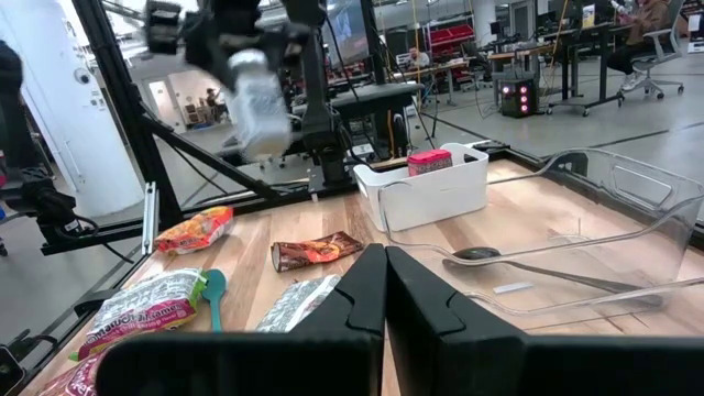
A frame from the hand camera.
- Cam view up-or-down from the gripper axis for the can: up
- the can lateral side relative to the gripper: left
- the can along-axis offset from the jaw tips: 27.7 centimeters
